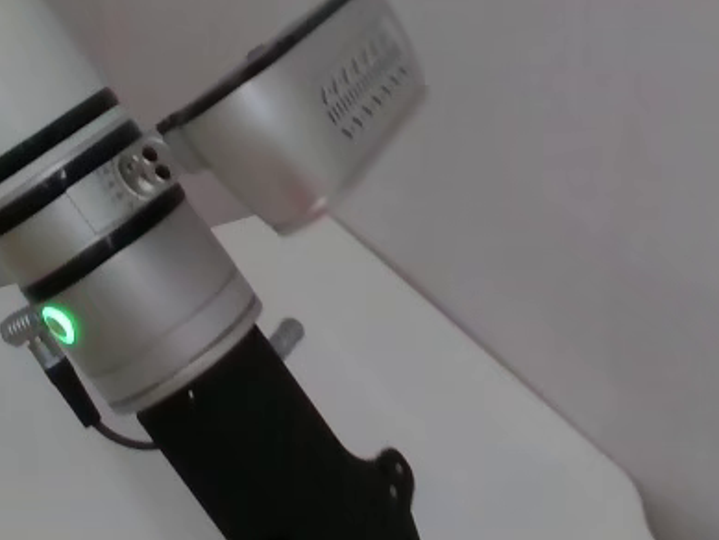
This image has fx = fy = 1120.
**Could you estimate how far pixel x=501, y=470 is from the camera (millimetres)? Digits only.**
651

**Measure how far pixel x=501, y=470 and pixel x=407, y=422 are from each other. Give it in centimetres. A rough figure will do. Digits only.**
7

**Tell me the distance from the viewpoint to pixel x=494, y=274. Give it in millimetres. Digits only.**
710

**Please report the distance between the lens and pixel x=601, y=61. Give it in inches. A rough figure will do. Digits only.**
22

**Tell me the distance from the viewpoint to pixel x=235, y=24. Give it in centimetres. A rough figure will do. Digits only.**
88

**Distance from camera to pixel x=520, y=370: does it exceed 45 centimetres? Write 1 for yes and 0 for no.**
1

